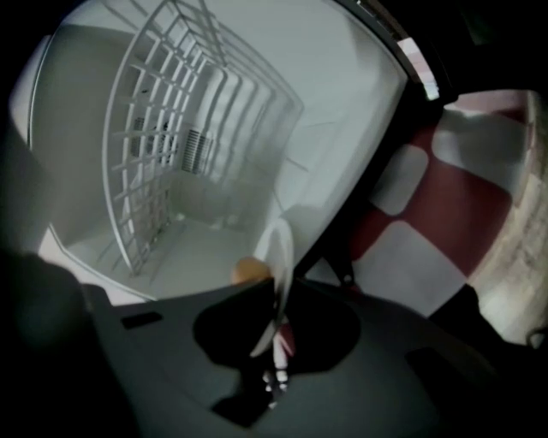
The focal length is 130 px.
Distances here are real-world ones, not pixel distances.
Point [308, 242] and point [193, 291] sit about 21 cm from each other.
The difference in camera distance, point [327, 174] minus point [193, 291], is -6 cm.
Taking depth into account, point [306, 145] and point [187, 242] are 30 cm apart.
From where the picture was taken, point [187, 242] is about 25 cm away.
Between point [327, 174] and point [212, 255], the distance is 26 cm.
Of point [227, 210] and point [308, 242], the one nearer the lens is point [308, 242].
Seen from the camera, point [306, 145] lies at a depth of 17 cm.
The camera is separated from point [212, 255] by 26 cm.
